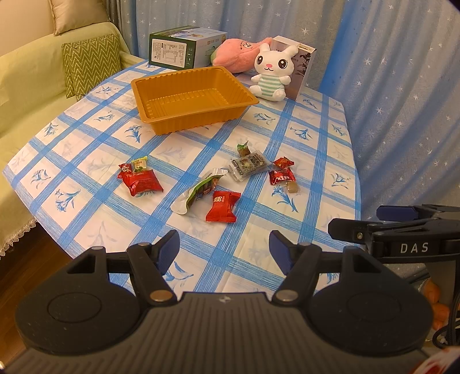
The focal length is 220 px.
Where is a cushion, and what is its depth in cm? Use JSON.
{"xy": [91, 60], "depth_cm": 99.0}
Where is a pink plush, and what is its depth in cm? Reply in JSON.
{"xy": [237, 55], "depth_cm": 64.2}
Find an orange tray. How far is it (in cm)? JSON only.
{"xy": [192, 97], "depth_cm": 56.9}
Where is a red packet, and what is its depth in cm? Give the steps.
Pixel: (224, 200)
Opposite edges: (220, 221), (226, 191)
Apparent size = sqrt((226 - 220)^2 + (221 - 191)^2) = 31 px
Real size: about 5.2 cm
Depth = focal length * real size / apparent size = 220 * 5.2 / 31 = 36.9 cm
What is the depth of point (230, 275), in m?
0.29
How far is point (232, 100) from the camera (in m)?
0.55
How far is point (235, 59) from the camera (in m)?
0.64
